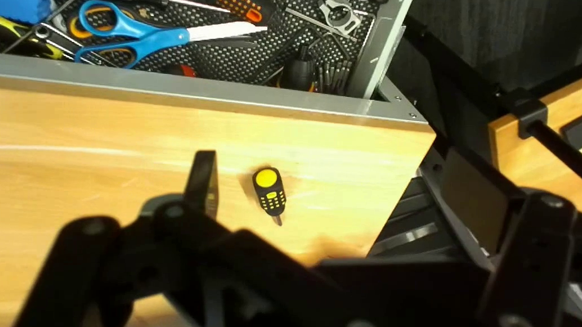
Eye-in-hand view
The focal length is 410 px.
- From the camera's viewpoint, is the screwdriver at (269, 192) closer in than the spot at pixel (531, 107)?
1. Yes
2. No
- 1.
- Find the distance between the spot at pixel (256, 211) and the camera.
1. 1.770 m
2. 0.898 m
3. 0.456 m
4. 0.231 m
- 3.
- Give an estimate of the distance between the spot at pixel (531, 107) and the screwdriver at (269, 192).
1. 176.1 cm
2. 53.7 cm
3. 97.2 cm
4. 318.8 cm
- 2.
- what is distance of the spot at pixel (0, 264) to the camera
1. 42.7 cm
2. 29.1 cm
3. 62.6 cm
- 1.
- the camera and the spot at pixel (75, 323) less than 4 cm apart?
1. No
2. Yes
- 1.
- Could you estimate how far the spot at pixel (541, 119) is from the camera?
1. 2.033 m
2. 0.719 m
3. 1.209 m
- 2.
